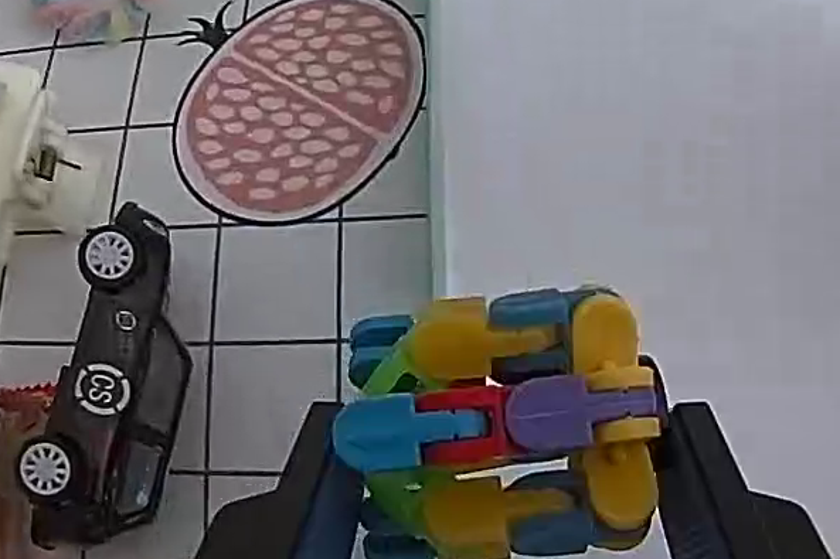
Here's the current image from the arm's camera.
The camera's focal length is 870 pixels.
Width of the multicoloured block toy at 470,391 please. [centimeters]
3.9 centimeters
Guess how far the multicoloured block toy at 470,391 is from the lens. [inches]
4.0 inches
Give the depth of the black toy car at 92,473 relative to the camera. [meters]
0.143 meters
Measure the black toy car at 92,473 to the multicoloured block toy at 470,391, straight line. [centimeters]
8.6 centimeters
